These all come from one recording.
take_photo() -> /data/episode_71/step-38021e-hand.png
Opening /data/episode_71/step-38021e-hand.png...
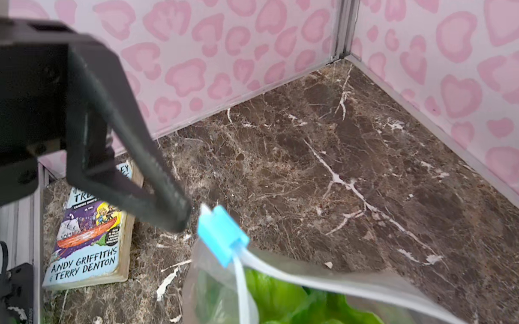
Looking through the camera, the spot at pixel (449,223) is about 0.439 m away.
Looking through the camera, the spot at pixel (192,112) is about 0.680 m away.
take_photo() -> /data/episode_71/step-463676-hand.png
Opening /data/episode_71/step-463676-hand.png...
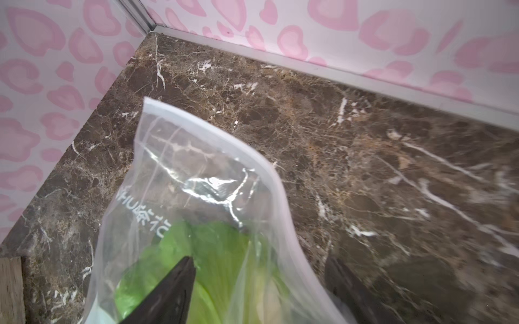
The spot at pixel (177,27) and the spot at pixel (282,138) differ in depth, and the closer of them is the spot at pixel (282,138).
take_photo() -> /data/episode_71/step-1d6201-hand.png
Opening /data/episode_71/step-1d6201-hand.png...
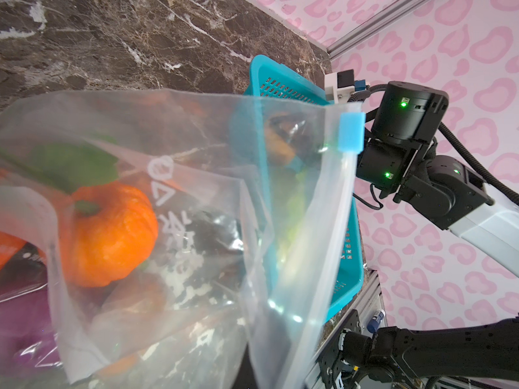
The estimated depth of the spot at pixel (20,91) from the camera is 0.210 m.
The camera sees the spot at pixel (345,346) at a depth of 0.498 m.
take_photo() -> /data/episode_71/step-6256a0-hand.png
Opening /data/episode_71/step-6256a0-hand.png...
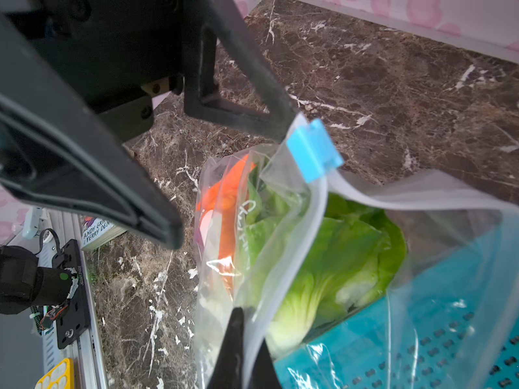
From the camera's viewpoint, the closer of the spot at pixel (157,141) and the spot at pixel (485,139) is the spot at pixel (485,139).
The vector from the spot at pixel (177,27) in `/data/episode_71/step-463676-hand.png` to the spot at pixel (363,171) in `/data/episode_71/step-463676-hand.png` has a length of 0.503 m.
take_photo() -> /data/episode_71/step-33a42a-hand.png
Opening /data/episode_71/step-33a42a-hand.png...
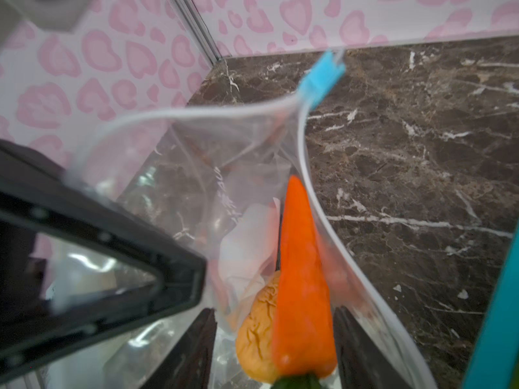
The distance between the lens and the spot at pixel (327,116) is 0.354 m.
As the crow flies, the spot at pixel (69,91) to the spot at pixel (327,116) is 0.507 m.
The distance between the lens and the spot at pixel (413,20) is 0.355 m.
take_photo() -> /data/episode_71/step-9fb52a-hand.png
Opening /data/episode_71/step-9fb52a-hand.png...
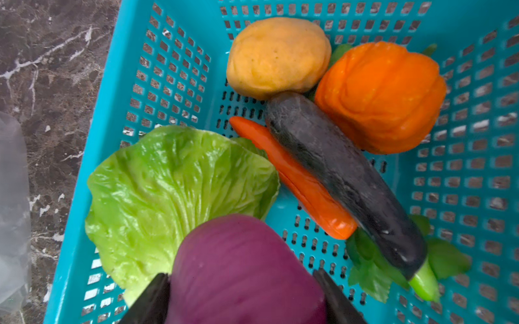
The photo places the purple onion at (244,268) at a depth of 0.072 m.
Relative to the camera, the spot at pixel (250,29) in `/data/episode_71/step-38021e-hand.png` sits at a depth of 0.613 m.
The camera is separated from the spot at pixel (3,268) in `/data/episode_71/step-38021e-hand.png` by 0.429 m.
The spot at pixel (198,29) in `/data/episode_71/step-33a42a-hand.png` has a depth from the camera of 0.594 m.
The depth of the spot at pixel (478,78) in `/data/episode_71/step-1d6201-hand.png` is 0.522 m.
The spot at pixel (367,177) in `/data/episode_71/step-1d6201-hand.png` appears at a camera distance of 0.301 m.
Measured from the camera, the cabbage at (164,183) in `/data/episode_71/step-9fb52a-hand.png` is 0.122 m away.
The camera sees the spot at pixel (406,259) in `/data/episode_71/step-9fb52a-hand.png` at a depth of 0.137 m.
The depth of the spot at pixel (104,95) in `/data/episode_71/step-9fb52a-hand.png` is 0.145 m.
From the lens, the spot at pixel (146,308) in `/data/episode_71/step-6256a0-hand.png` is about 0.346 m away.
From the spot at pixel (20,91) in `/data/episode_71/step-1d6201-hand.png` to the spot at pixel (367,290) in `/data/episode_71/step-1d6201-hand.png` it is 0.830 m.
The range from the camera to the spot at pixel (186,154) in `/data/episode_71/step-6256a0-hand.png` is 0.447 m.
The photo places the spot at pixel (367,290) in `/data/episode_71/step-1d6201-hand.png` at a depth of 0.686 m.
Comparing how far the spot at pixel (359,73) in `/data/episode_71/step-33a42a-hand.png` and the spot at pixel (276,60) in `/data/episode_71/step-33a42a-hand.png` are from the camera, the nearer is the spot at pixel (359,73) in `/data/episode_71/step-33a42a-hand.png`.
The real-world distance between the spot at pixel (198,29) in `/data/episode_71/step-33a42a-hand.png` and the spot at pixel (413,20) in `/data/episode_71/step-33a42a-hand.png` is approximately 0.503 m.
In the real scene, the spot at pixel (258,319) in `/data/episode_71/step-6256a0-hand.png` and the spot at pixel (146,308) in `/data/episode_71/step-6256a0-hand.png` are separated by 0.351 m, point to point.
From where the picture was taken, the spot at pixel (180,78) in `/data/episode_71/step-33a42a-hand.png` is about 0.619 m away.
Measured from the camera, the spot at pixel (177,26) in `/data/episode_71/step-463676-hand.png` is 0.433 m away.
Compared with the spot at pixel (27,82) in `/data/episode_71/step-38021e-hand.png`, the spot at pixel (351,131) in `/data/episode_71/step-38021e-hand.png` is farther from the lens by 0.451 m.
